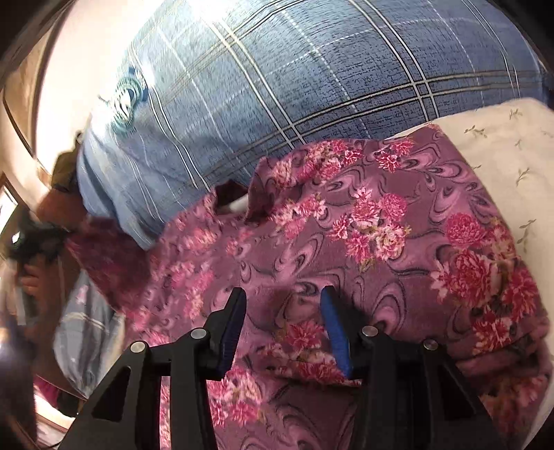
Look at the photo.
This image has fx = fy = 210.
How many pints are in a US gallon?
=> 8 pints
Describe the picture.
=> A gripper's black fingers point at a crumpled, patterned cloth lying against a blue quilted surface, with a blurry background at the left.
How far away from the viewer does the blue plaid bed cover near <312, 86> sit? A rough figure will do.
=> 19 centimetres
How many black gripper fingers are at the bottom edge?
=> Two fingers
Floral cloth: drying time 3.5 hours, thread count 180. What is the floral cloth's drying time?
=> 3.5 hours
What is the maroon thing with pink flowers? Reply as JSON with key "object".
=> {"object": "fabric"}
